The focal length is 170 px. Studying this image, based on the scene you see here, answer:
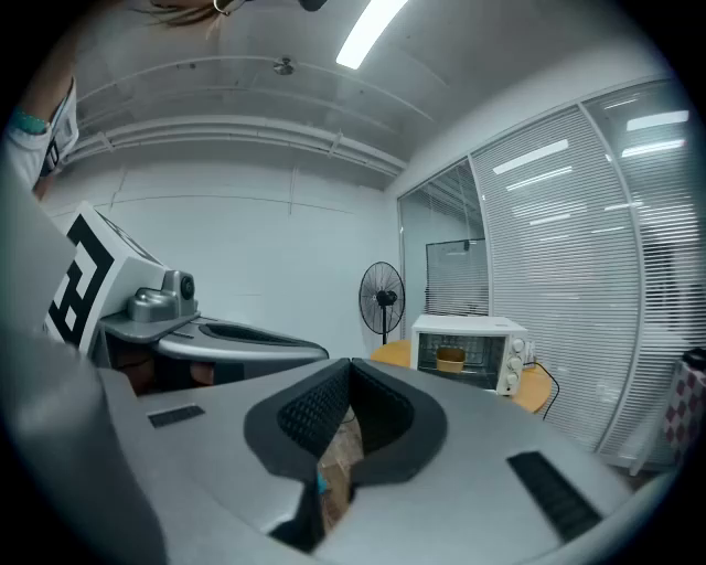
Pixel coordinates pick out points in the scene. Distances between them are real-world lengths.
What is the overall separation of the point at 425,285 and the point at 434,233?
57.4 cm

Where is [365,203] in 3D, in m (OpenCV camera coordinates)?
(0.159, -1.062, 2.244)

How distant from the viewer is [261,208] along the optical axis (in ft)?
5.511

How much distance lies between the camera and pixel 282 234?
5.799ft

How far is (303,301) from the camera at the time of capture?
1816 mm

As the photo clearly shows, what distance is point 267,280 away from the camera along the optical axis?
1.670 meters

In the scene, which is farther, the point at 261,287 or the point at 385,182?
the point at 385,182

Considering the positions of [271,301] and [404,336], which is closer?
[271,301]

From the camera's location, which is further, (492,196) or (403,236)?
(403,236)

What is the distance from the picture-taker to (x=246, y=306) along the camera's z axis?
5.118 feet

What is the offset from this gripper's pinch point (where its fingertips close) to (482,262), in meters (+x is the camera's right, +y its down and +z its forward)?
(1.068, -0.188, 1.073)

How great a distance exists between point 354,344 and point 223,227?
2060 millimetres

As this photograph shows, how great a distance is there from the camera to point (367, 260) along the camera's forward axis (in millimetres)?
2182

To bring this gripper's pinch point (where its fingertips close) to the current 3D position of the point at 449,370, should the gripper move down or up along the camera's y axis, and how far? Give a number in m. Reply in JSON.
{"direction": "down", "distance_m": 0.295}

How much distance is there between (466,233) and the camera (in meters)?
1.312

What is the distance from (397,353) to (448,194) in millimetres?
1550

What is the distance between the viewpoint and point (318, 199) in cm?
196.5

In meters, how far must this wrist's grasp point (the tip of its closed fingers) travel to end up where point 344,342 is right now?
2.013

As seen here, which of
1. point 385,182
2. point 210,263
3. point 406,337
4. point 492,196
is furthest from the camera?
point 385,182

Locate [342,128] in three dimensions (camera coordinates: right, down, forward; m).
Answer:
(-0.154, -1.931, 1.716)

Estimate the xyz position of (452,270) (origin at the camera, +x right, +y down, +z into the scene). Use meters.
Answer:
(0.935, -0.071, 1.451)

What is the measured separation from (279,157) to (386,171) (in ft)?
4.693

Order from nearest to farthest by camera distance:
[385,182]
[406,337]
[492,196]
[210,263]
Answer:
[492,196]
[210,263]
[406,337]
[385,182]

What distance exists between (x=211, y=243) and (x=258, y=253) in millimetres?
544

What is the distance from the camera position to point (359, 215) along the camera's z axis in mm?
2184

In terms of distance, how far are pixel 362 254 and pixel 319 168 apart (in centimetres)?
131.6

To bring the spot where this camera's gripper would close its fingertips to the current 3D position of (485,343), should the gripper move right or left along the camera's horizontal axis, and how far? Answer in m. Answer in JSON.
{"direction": "right", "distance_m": 0.634}
